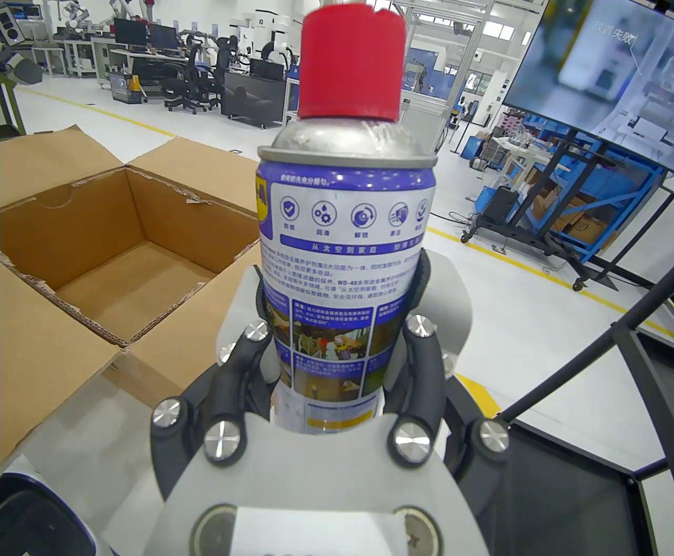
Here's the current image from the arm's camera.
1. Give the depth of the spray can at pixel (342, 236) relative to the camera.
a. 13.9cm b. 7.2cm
b
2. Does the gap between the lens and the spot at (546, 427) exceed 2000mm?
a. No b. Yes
a
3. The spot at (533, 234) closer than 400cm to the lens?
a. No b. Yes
b
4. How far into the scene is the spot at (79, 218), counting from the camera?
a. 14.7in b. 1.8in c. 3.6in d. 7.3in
a
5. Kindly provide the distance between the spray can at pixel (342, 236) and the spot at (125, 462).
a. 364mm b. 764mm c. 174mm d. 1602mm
a
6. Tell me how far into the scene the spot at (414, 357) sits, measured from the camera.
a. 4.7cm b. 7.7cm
b
